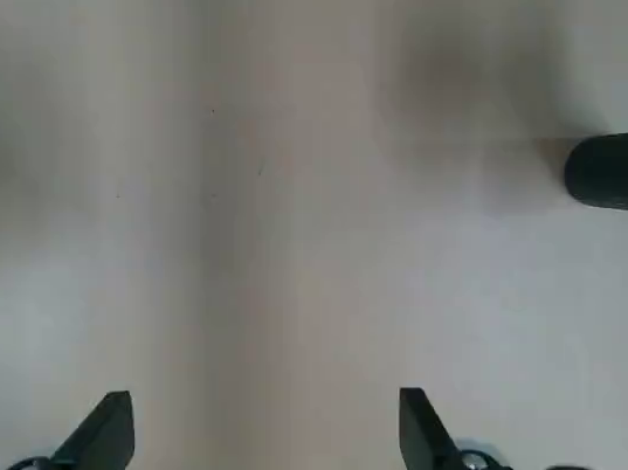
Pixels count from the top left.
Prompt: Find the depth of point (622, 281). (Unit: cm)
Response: 64.8

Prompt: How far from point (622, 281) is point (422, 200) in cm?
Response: 30.7

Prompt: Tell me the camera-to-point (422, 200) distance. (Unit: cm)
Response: 62.1

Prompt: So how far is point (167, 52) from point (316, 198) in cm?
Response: 27.3

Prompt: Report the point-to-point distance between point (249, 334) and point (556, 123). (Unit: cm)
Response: 50.7

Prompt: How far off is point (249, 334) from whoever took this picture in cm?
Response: 64.2

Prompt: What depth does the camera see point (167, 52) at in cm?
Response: 58.1

